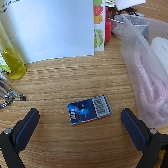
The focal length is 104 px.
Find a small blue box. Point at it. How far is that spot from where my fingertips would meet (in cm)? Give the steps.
Where the fingertips would meet: pixel (80, 107), depth: about 13.1 cm
Small blue box: pixel (90, 110), depth: about 11.5 cm
Forward = object depth - fingertip depth = 11.5 - 13.1 = -1.6 cm
Right of the fingertips: about 1.1 cm
Down from the fingertips: about -0.1 cm
Total distance = sqrt(forward^2 + right^2 + down^2) = sqrt((-1.6)^2 + 1.1^2 + (-0.1)^2) = 1.9 cm
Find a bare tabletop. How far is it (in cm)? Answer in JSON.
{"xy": [80, 79], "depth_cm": 15.2}
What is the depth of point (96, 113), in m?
0.111
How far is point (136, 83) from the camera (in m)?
0.119
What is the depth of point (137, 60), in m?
0.107
